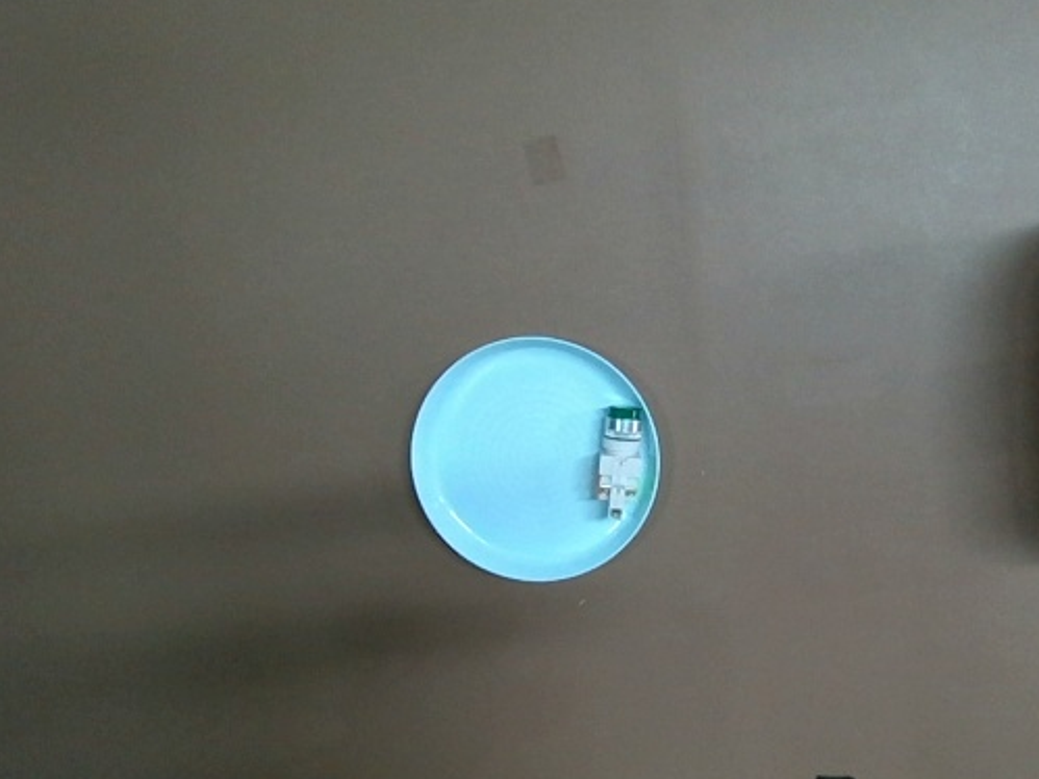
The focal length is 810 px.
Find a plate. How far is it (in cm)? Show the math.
Location: (507, 434)
Endpoints: (411, 459), (659, 459)
Size in pixels = 659 - 411 = 248 px
Real size ~ 18.6 cm
Depth = focal length * real size / size in pixels = 810 * 18.6 / 248 = 60.8 cm
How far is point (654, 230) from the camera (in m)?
0.58
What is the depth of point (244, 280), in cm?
58.7
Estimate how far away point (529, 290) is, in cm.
58.8
